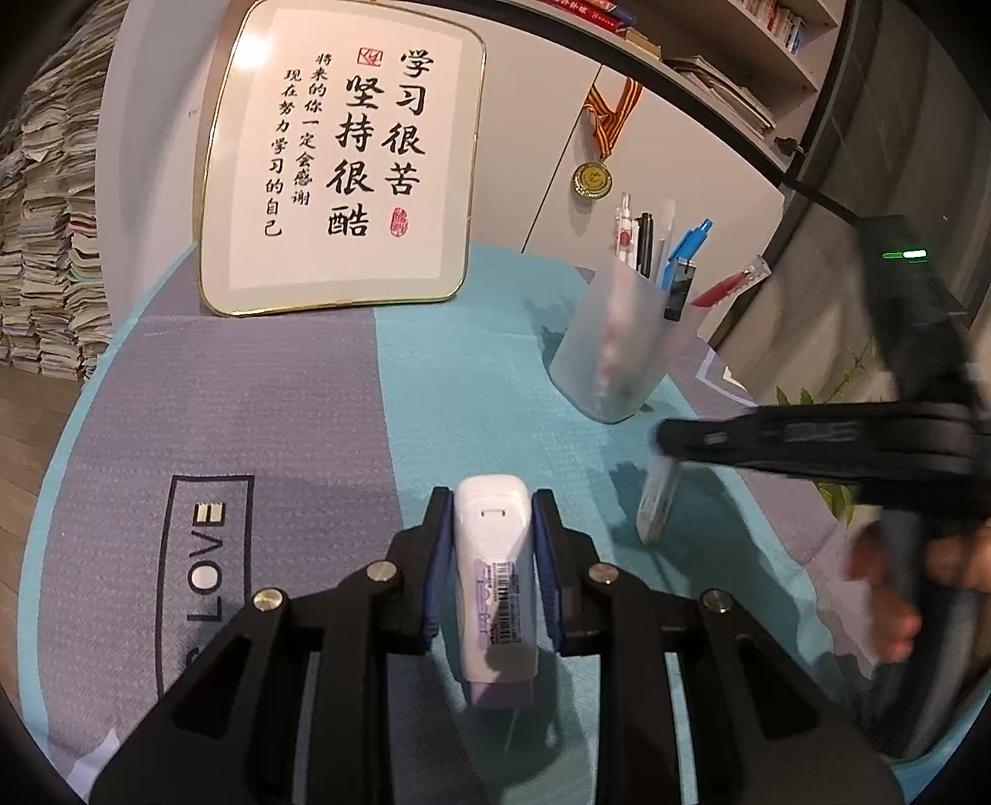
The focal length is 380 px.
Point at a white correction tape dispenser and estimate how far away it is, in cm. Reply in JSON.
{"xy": [493, 576], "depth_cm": 10.4}
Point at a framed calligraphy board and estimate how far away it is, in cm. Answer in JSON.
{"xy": [340, 166], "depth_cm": 19.4}
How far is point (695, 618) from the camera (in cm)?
6.2
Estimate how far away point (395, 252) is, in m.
0.24
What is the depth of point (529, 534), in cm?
10.9
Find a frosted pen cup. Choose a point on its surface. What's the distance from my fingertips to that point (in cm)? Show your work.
Where the fingertips would meet: pixel (495, 503), depth ≈ 13.1 cm
Frosted pen cup: pixel (611, 353), depth ≈ 21.3 cm
Forward = object depth - fingertip depth = 21.3 - 13.1 = 8.2 cm
Right of the fingertips ≈ 6.7 cm
Down from the fingertips ≈ -6.5 cm
Total distance = sqrt(forward^2 + right^2 + down^2) = sqrt(8.2^2 + 6.7^2 + (-6.5)^2) = 12.4 cm
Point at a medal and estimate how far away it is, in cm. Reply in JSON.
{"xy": [591, 178], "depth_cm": 51.2}
